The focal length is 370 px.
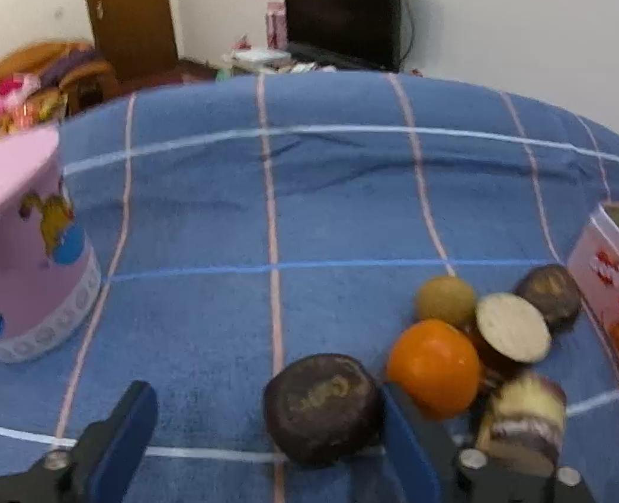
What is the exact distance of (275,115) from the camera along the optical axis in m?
0.213

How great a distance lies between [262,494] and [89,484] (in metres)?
0.064

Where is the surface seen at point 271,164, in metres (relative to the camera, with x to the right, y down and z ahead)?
(-0.022, -0.052, 0.212)

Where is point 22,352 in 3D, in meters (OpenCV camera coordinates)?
(-0.134, 0.045, 0.126)

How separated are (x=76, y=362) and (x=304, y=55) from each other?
6.433ft

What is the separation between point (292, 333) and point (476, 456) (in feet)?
0.309

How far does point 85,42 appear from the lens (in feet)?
8.506

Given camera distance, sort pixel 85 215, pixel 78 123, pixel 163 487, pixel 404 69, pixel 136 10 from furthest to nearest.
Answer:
pixel 136 10 > pixel 404 69 > pixel 78 123 > pixel 85 215 > pixel 163 487

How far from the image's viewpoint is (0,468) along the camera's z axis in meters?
0.087

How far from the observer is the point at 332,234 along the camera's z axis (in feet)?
0.639

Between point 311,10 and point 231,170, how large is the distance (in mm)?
1786

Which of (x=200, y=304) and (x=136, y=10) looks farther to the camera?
(x=136, y=10)

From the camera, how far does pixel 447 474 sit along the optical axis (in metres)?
0.065

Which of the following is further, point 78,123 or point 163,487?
point 78,123

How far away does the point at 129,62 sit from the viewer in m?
3.299

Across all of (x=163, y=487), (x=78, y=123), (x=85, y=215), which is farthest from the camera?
(x=78, y=123)

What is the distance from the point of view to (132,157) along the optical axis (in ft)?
0.690

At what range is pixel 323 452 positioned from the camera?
0.098 metres

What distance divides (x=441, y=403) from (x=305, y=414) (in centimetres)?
4.5

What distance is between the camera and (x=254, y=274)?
0.571ft

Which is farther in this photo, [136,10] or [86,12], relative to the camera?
[136,10]

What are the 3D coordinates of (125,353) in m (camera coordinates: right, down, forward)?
(-0.080, 0.043, 0.138)

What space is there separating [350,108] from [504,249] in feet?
0.416
